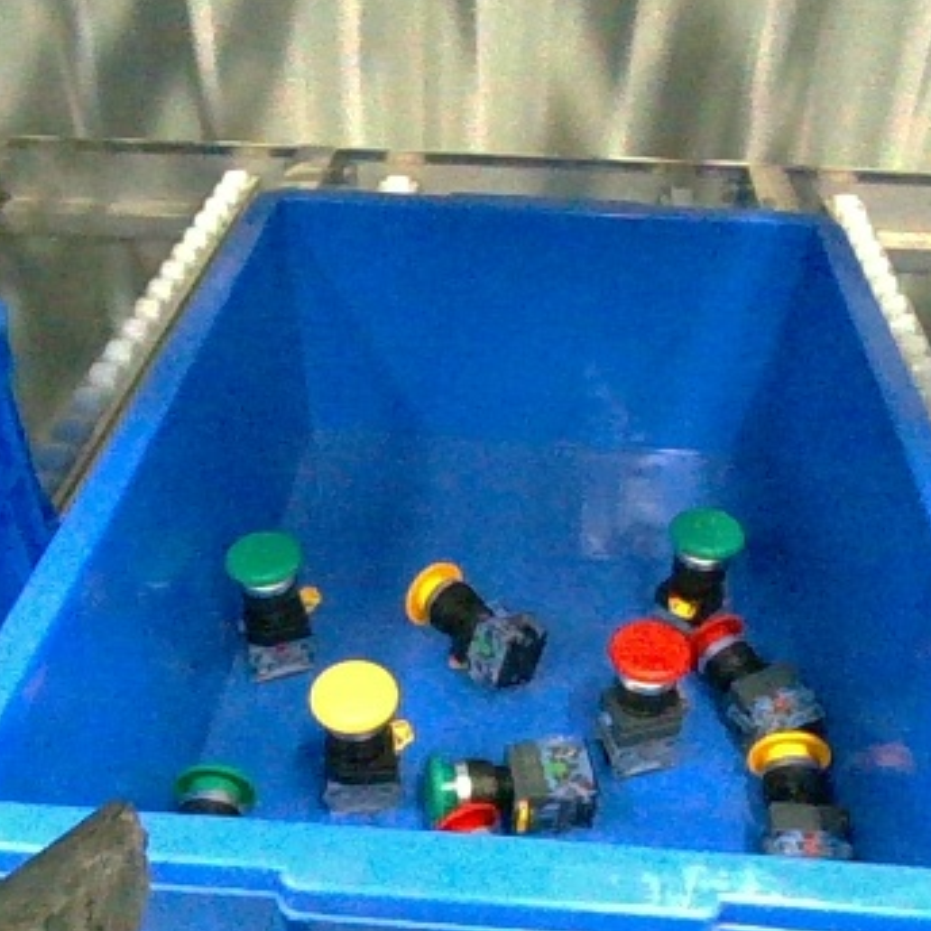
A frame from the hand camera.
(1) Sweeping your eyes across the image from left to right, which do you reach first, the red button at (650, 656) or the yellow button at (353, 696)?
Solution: the yellow button
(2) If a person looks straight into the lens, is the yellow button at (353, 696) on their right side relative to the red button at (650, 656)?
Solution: yes
